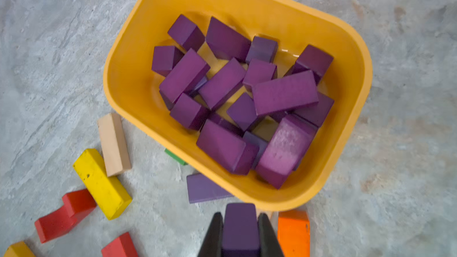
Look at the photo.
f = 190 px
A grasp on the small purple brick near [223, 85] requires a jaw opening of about 3 cm.
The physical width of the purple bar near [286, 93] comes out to 3 cm.
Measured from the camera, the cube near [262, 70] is 20 cm away.
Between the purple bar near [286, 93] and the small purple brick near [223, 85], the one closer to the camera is the purple bar.
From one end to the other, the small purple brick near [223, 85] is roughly 5 cm.
